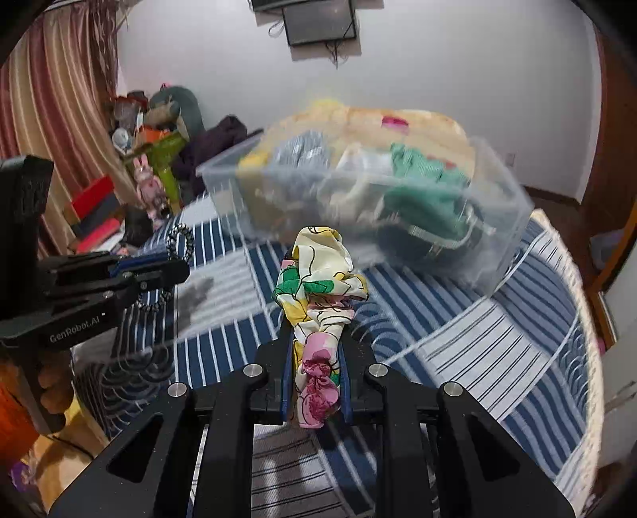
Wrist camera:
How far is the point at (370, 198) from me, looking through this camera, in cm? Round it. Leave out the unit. 14
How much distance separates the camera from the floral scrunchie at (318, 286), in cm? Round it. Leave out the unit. 10
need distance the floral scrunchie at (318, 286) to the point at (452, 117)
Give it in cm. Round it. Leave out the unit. 161
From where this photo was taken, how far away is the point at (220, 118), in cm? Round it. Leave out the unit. 143
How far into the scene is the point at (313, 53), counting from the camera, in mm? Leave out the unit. 1034
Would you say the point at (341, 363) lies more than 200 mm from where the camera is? No
